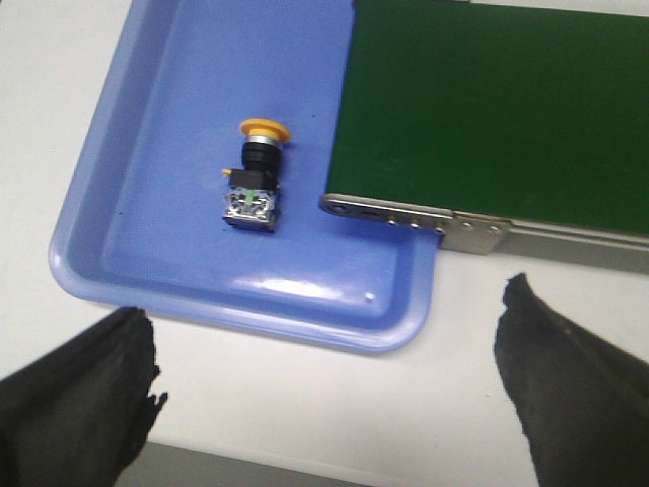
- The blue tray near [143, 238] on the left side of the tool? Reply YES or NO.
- YES
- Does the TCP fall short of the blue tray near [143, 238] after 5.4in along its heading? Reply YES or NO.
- YES
